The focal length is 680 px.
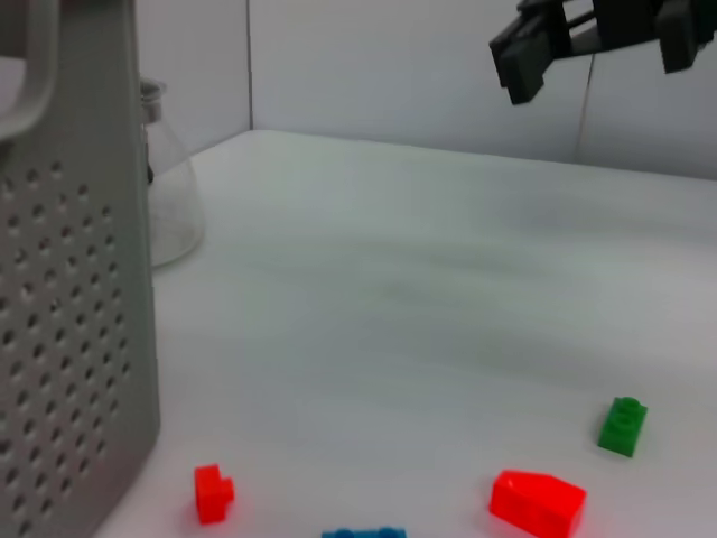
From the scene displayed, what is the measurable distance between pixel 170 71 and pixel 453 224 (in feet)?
1.09

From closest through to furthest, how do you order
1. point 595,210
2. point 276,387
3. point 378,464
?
point 378,464
point 276,387
point 595,210

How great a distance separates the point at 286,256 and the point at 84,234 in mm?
289

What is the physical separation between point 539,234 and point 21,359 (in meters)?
0.44

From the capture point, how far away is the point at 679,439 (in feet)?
1.06

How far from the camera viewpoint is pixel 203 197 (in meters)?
0.62

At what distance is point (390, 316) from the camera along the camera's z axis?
42.5 centimetres

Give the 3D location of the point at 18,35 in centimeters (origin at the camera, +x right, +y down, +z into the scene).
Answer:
(-13.5, -9.7, 27.9)

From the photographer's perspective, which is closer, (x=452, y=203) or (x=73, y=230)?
(x=73, y=230)

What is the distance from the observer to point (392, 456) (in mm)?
306

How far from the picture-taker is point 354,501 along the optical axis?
28.0 centimetres

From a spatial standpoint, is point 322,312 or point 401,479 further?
point 322,312

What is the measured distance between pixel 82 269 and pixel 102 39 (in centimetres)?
7.3

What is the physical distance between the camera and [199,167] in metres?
0.71

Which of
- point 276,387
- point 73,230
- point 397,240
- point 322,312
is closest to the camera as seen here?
point 73,230

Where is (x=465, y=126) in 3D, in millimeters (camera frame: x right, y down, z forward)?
(134, -174, 804)

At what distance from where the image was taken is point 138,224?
249 millimetres

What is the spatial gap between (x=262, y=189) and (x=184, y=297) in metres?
0.23

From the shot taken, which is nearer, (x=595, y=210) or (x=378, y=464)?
(x=378, y=464)

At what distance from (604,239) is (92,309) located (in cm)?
44.0

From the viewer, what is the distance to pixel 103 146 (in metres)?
0.22

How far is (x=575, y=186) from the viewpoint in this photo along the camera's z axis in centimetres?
68.7

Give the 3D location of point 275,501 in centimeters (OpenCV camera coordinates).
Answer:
(-3.1, 9.3, 27.9)
